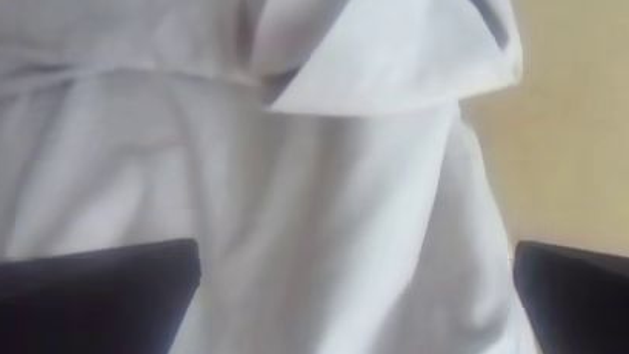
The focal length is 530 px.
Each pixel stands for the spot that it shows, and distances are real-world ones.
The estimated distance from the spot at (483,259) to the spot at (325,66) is 10.2cm.
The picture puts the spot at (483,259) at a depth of 20.9cm.
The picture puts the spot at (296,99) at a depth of 21.3cm.
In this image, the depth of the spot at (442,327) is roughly 20.2cm.
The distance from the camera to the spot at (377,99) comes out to 20.9cm.
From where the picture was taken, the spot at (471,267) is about 21.2cm away.
